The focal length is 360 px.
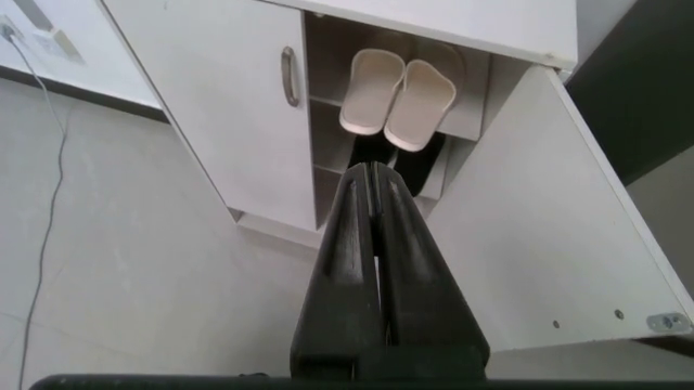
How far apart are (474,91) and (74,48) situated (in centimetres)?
122.9

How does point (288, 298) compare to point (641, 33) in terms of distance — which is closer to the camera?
point (641, 33)

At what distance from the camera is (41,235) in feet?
3.92

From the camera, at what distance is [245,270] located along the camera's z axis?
1.17m

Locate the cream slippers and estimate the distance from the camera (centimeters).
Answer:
[397,98], 64.5 centimeters

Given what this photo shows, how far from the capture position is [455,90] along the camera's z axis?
62.5cm

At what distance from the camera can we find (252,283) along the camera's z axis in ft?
3.80

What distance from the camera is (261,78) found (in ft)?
1.74

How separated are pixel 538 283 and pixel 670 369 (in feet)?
3.56

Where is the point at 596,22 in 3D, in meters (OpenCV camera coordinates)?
(0.457, -0.314, 0.650)

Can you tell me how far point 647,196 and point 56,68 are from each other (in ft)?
5.62

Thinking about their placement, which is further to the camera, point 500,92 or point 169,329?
point 169,329

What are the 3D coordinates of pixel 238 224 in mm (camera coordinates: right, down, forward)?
(-369, 105, 1221)

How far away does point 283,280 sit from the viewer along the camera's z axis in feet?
3.82

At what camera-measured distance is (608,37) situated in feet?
2.09

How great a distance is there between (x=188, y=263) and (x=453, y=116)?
0.96 meters

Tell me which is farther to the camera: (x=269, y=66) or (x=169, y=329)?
(x=169, y=329)

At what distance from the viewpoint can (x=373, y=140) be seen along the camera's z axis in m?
0.84
